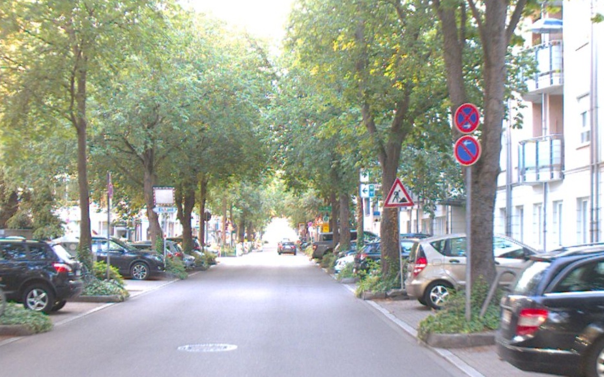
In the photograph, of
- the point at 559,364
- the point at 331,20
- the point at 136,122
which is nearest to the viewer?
the point at 559,364

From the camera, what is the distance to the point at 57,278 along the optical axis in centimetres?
2318

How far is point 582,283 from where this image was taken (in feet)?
33.3

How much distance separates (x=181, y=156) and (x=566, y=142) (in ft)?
80.8

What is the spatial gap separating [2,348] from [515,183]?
2843 centimetres

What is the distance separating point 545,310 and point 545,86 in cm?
2567

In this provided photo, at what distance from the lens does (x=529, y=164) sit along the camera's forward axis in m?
34.8

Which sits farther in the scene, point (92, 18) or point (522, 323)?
point (92, 18)

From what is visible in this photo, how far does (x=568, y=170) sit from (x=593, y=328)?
77.2 feet

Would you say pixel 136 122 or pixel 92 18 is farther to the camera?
pixel 136 122

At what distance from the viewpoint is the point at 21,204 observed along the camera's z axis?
56.1 m

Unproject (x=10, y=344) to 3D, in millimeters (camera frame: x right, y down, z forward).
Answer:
(-4272, 2178, 15357)

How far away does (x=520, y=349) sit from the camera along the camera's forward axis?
1033cm

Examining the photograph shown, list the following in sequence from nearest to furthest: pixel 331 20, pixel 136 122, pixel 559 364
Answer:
pixel 559 364 → pixel 331 20 → pixel 136 122

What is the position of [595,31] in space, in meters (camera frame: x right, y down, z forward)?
(8.29, -4.21, 29.84)

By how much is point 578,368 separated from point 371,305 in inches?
511

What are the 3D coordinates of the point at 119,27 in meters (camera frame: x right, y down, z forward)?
(-4.64, -3.90, 27.01)

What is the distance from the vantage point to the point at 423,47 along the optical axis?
26440mm

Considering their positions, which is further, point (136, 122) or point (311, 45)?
point (136, 122)

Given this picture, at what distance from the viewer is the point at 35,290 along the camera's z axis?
23.2 m

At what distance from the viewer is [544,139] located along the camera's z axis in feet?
112

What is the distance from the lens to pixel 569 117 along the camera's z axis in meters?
32.9

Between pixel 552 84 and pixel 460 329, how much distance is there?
21.4m
